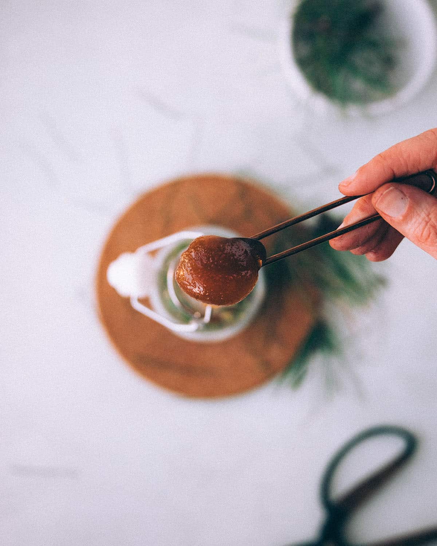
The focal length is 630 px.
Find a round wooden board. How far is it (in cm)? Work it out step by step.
Location: (176, 351)
Opposite edges: (180, 179), (222, 395)
Apparent size = √((222 - 180)² + (395 - 179)²) = 220 px
Actual size ≈ 18.7 cm
Distance = focal length · actual size / apparent size = 630 · 18.7 / 220 = 53.5 cm
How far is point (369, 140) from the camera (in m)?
0.604
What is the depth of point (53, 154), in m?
0.597
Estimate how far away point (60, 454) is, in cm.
58.8
